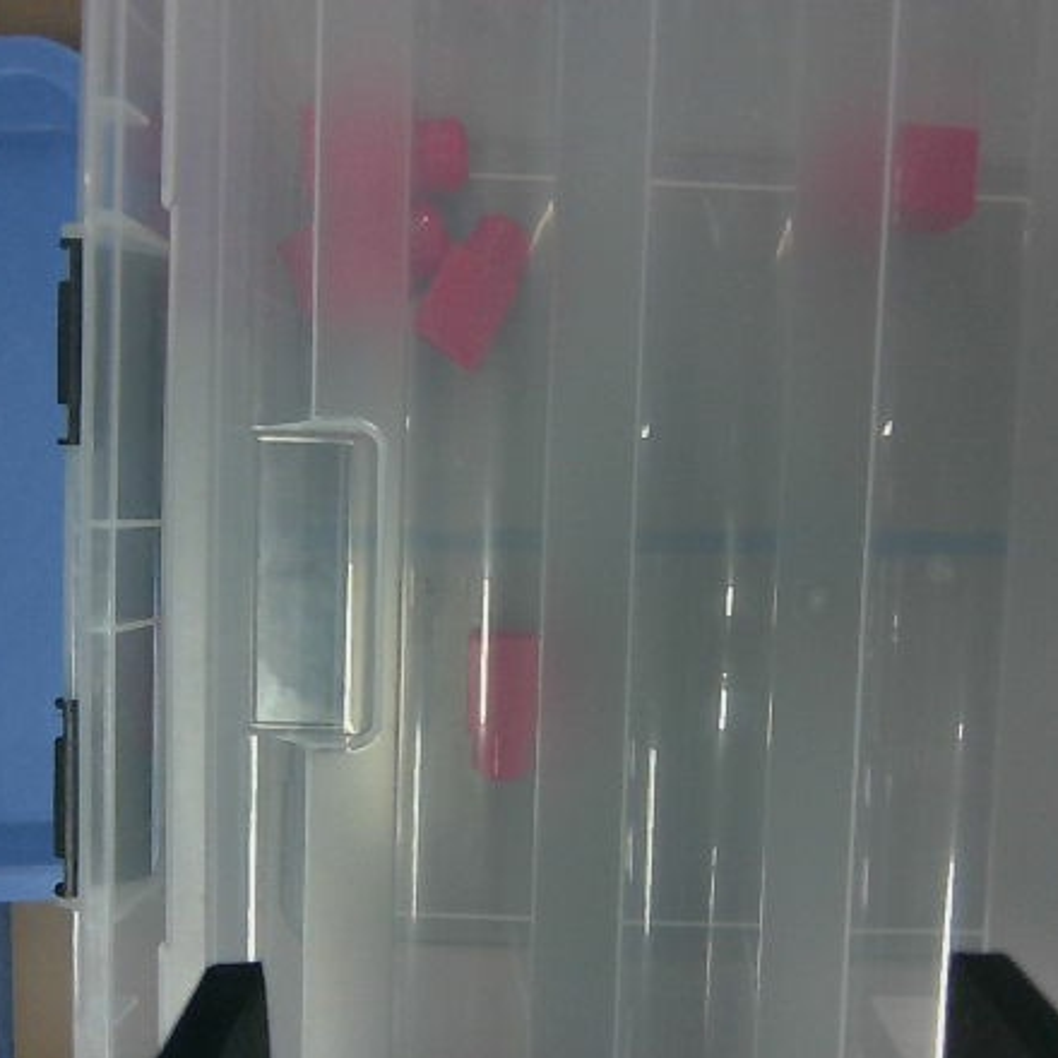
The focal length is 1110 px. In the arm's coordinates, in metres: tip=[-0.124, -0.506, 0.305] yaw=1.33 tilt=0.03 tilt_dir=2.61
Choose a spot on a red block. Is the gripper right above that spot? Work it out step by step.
Red block: at (462, 313)
Going straight down, the gripper lands at: (538, 661)
Gap right in the image ≈ -0.025 m
Gap up in the image ≈ 0.118 m
Image right, in the arm's axes = (cos(yaw), sin(yaw)) = (cos(1.33), sin(1.33)) = (0.238, 0.971)
Image up, in the arm's axes = (-sin(yaw), cos(yaw)) = (-0.971, 0.238)
Move = gap right × image right + gap up × image up = -0.025 × (0.238, 0.971) + 0.118 × (-0.971, 0.238) = (-0.121, 0.004) m
Target = tip + move = (-0.124, -0.506) + (-0.121, 0.004) = (-0.245, -0.502) m
Length of the move = √((-0.121)² + 0.004²) = 0.121 m
Lined up (within 0.02 m)? 0.121 ≥ 0.02, so no
